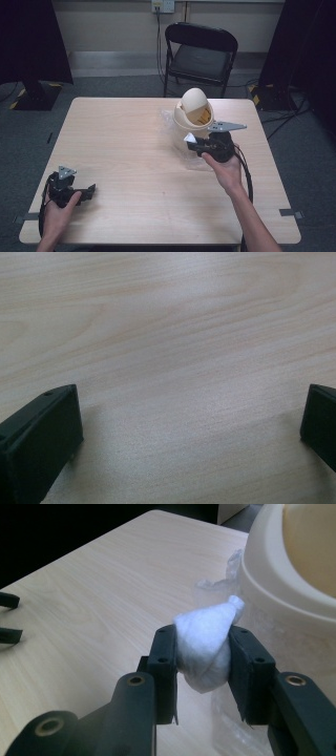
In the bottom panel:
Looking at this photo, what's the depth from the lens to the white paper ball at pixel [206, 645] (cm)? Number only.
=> 9
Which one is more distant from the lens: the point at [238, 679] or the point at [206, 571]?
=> point at [206, 571]
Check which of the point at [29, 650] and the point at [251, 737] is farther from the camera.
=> point at [29, 650]
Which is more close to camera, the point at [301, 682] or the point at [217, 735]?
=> point at [301, 682]
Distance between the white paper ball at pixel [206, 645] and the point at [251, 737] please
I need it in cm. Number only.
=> 15
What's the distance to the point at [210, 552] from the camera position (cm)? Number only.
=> 44
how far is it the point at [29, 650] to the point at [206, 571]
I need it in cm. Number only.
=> 31
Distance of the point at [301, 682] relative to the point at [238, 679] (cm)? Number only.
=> 2
